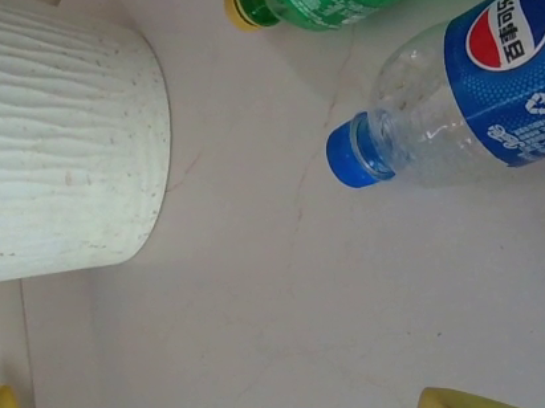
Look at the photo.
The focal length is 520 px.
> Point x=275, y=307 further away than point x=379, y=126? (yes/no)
yes
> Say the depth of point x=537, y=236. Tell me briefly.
It's roughly 8.3 inches from the lens.
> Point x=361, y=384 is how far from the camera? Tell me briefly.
That's 10.7 inches.
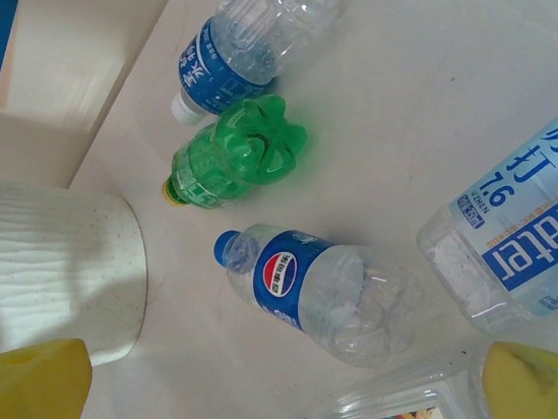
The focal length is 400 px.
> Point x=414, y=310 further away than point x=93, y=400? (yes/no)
no
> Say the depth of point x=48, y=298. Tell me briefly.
It's roughly 15.2 inches from the lens.
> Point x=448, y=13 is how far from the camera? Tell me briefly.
That's 8.8 inches.
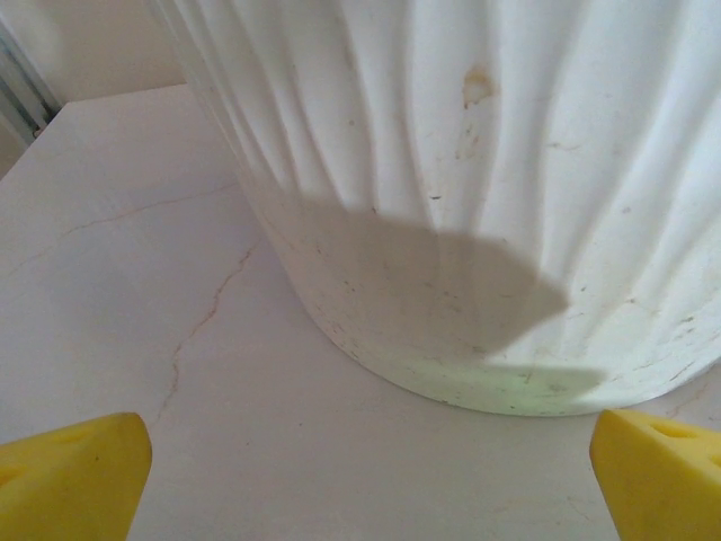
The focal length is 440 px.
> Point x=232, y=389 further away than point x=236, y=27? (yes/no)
yes
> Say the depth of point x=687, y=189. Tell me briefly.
It's roughly 2.7 inches from the lens.
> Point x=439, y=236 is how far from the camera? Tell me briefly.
That's 3.5 inches.
